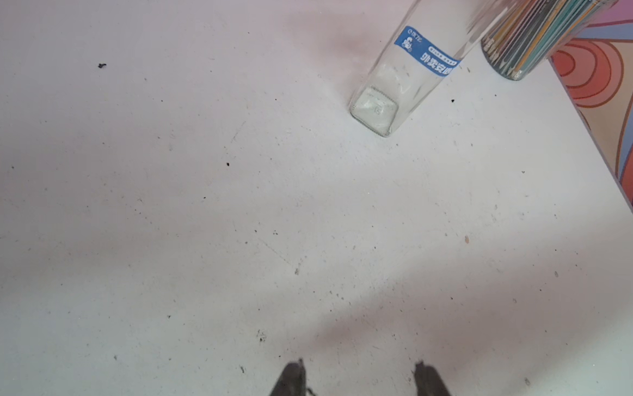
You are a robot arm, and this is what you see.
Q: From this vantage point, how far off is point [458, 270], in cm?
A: 35.6
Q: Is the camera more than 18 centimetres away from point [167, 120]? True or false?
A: True
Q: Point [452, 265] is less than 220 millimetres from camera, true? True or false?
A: False
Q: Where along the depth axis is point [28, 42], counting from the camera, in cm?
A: 30.2
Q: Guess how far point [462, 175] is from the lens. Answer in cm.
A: 40.1
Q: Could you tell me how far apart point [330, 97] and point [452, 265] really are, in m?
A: 0.203
